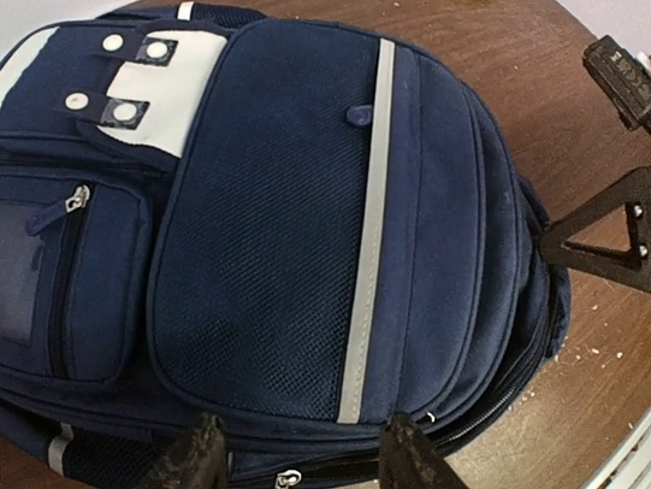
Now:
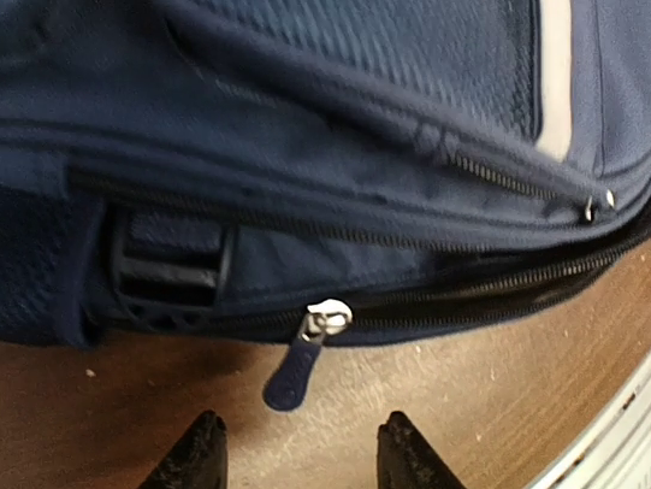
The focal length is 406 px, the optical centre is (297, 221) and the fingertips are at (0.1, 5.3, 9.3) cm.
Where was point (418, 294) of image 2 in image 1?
[340, 462]
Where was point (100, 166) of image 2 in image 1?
[163, 435]
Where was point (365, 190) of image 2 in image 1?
[275, 437]
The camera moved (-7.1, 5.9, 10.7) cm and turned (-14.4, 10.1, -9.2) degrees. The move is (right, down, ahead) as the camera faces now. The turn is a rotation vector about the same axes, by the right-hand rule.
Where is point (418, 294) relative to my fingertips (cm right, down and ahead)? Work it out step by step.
Match in image 1: (340, 462)
Lens distortion: large, but it has little effect on this depth
Without the rotation = (340, 462) rotated by (14.4, -10.1, 9.2) degrees = (240, 338)
Disparity in x = 240 - 418 = -178 px
Pixels from centre = 240 - 297 = -57 px
Depth = (focal length · move right - pixels from centre · move ahead) / disparity = (406 · (-7.1) - (-57) · 10.7) / (-178) = (-2882.6 - (-609.9)) / (-178) = -2272.7 / (-178) = 12.8 cm
Right of the camera ≈ 4.0 cm
Down from the camera ≈ 2.4 cm
From the fingertips = (right, down, depth) - fingertips = (4.0, 2.4, 12.8) - (0.1, 5.3, 9.3) = (3.9, -2.9, 3.5) cm
If I closed now, would that point be between the fingertips? no
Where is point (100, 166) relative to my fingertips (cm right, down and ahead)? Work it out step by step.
Match in image 1: (163, 435)
Lens distortion: too large to triangulate
Estimated depth ≈ 7.6 cm
Right of the camera ≈ -4.0 cm
Down from the camera ≈ -1.1 cm
From the fingertips = (right, down, depth) - fingertips = (-4.0, -1.1, 7.6) - (0.1, 5.3, 9.3) = (-4.1, -6.4, -1.7) cm
If I closed now, would that point be between the fingertips? no
